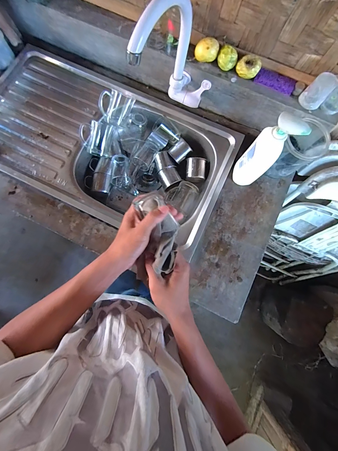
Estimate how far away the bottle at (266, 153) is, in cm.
49.3
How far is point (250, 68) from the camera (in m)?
0.513
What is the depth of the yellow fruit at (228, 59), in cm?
54.4
